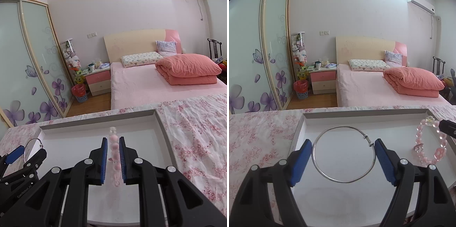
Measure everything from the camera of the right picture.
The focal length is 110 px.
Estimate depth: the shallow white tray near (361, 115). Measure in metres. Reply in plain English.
Around 0.23 m.
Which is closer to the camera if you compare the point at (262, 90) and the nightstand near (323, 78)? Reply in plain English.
That would be the point at (262, 90).
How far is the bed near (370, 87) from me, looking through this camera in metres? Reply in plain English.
It's 1.10 m away.
